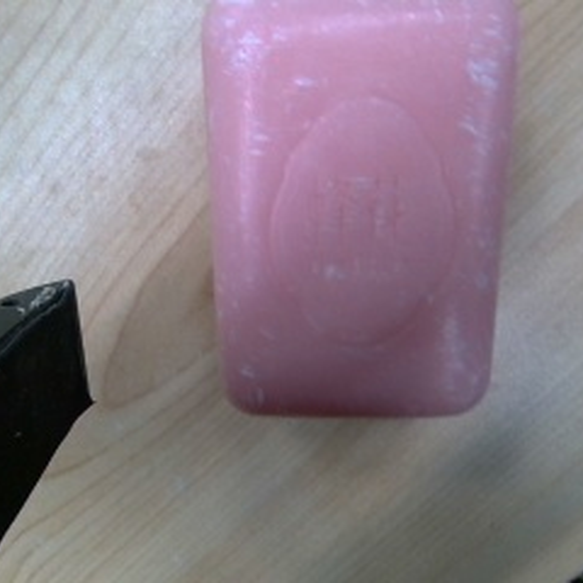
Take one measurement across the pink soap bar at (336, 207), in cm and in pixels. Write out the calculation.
Physical size ≈ 4.9 cm
Endpoints: (212, 207), (501, 207)
Apparent size = 501 − 212 = 289 px
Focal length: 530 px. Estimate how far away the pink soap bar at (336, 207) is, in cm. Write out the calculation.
Distance from the camera = focal length × physical size / apparent size = 530 × 4.9 / 289 = 9.0 cm
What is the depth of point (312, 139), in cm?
8.5
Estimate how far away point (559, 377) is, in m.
0.128
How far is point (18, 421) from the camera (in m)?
0.072
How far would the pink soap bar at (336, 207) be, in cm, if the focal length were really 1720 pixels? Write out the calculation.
Distance from the camera = focal length × physical size / apparent size = 1720 × 4.9 / 289 = 29.2 cm
